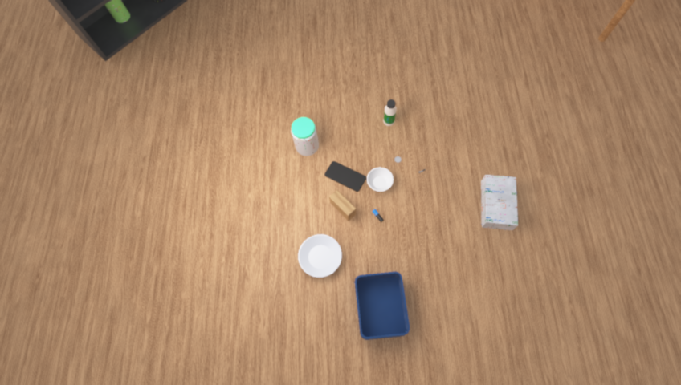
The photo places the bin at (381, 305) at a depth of 1.34 m.
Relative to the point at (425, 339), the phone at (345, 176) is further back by 0.21 m.
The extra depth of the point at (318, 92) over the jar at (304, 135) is 0.23 m.
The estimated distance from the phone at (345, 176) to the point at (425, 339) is 0.61 m.
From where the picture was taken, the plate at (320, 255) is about 1.41 m away.
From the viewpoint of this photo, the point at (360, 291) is 1.36 m away.
